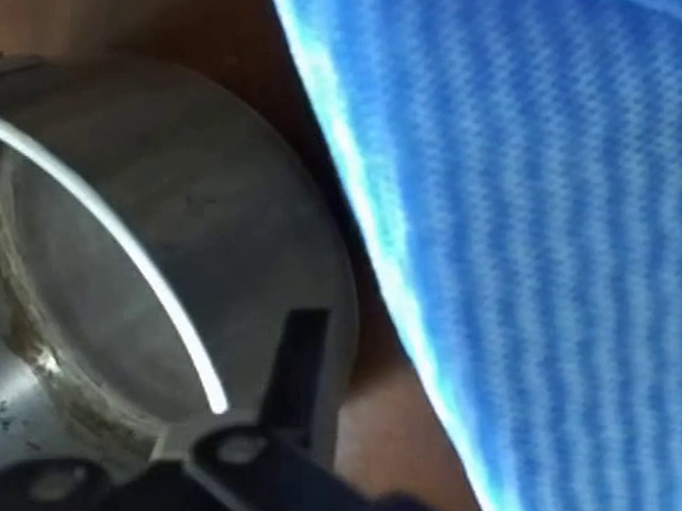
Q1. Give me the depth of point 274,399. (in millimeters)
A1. 130 mm

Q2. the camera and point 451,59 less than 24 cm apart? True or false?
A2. true

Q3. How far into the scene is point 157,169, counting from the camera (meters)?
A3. 0.233 m

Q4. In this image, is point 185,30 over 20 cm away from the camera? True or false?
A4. true

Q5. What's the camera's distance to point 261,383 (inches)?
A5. 9.0 in

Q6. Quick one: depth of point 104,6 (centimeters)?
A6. 30.0 cm

